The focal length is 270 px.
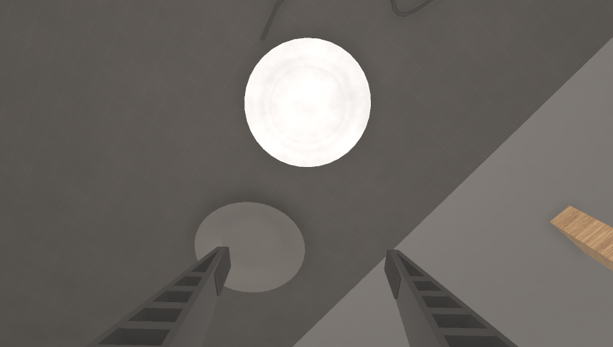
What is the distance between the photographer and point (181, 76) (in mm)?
335

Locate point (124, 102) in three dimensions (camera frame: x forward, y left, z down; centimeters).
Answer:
(34.4, 23.0, -9.0)

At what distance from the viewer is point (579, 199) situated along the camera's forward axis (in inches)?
52.42

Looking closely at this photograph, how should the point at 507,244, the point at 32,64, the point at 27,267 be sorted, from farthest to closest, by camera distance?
1. the point at 507,244
2. the point at 27,267
3. the point at 32,64

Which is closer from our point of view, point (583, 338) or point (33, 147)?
point (33, 147)

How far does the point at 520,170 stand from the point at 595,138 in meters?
0.331

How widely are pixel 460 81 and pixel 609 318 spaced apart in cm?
231.7

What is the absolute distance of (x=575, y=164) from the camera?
1260 millimetres

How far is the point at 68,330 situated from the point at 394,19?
72.1 cm

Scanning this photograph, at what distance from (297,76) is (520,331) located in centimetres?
216.8

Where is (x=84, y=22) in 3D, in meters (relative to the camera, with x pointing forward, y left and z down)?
(0.311, 0.253, -0.172)

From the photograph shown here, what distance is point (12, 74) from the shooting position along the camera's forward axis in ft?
1.078

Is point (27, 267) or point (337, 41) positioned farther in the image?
point (27, 267)

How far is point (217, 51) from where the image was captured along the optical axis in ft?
1.069

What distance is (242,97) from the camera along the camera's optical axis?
346mm

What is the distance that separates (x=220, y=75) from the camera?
336mm

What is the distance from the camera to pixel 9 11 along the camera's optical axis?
0.305 m
